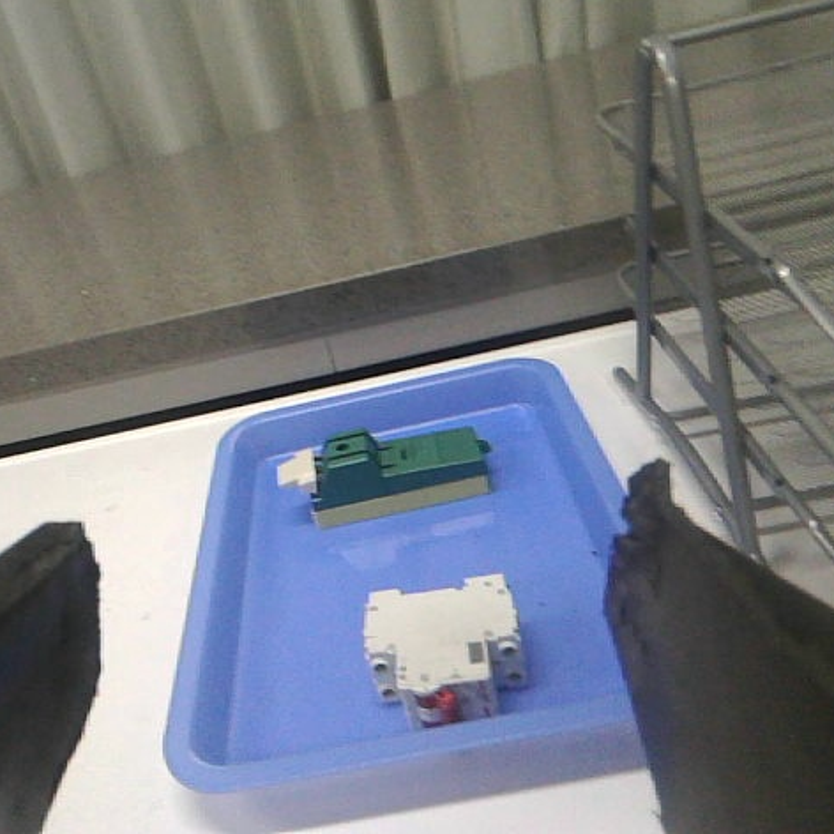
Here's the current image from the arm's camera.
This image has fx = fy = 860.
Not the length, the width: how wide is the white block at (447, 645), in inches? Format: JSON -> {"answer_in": 2.9}
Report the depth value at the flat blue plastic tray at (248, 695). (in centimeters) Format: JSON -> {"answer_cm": 47.0}
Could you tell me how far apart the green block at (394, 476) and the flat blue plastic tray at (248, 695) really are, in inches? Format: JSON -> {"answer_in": 6.5}
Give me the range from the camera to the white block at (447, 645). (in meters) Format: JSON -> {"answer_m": 0.420}
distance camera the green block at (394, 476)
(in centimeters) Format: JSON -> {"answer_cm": 56.5}
